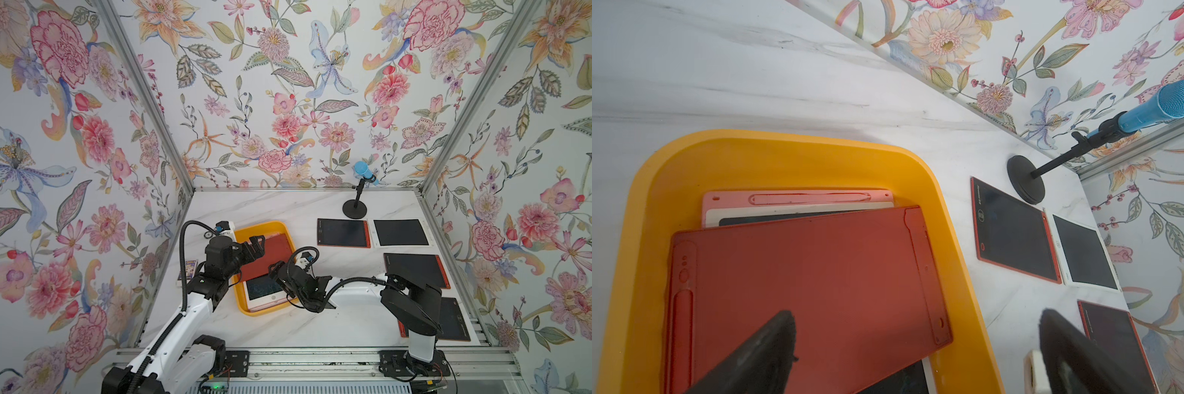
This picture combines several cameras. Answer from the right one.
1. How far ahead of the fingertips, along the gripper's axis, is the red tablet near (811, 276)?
Roughly 98 millimeters.
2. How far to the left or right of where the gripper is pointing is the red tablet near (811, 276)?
Close to 93 millimeters to the left.
